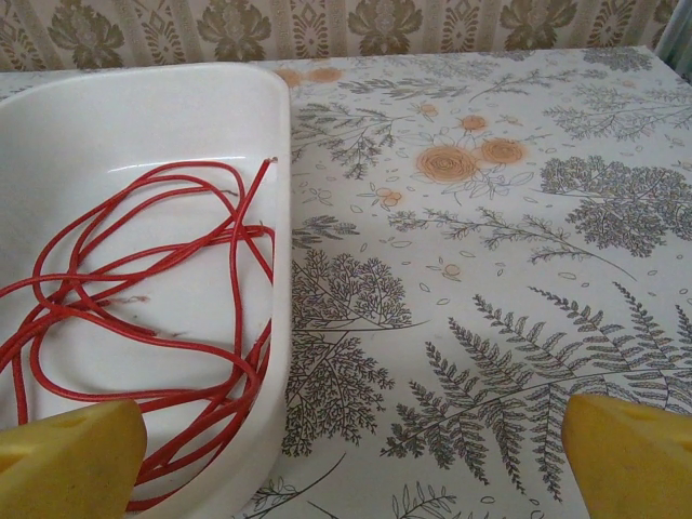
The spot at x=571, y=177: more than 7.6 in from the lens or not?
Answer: yep
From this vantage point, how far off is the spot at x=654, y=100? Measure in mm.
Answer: 326
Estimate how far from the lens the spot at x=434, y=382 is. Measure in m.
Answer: 0.182
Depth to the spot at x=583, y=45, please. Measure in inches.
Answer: 16.0
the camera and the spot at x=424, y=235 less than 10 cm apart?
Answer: nope
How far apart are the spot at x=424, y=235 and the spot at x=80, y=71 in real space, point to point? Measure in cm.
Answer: 37.8
